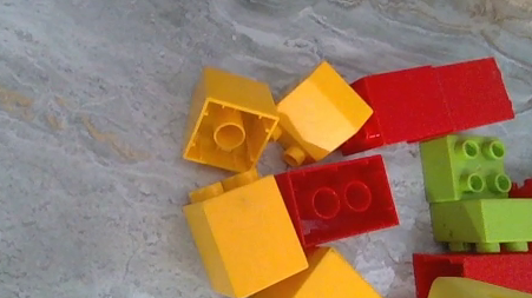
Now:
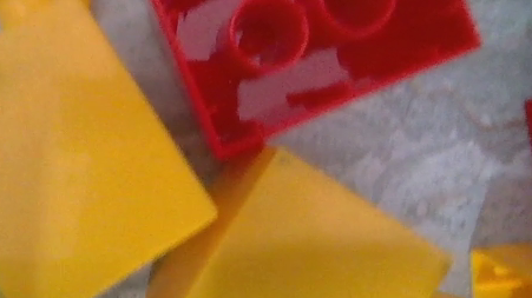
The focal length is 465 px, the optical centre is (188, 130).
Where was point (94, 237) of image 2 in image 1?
[267, 266]
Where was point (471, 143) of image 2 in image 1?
[389, 268]
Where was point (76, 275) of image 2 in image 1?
[258, 280]
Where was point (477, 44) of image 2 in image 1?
[397, 223]
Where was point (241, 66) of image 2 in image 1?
[311, 214]
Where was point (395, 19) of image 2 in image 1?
[368, 208]
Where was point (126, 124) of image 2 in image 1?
[284, 227]
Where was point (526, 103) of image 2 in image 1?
[413, 254]
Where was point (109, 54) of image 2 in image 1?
[281, 201]
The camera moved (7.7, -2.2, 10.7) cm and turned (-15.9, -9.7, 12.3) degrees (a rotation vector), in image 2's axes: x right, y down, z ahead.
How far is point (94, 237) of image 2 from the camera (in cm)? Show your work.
Same point in image 1: (267, 266)
Lens distortion: small
With the camera's turn undone = (267, 266) rotated by (15.9, 9.7, -12.3) degrees = (361, 109)
Shift in x = 361 - 94 = 267 px
Pixels from centre = 361 - 188 = 173 px
Depth = (focal length · move right - pixels from centre · move ahead) / shift = (465 · 7.7 - 173 · 10.7) / 267 = (3580.5 - 1851.1) / 267 = 1729.4 / 267 = 6.5 cm
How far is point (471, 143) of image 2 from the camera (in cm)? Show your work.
Same point in image 1: (389, 268)
Lens distortion: small
With the camera's turn undone = (389, 268) rotated by (15.9, 9.7, -12.3) degrees = (496, 85)
Shift in y = 85 - 143 = -58 px
Pixels from centre = 85 - 130 = -45 px
Depth = (focal length · move down - pixels from centre · move ahead) / shift = (465 · (-2.2) - (-45) · 10.7) / (-58) = (-1023 - (-481.5)) / (-58) = -541.5 / (-58) = 9.3 cm
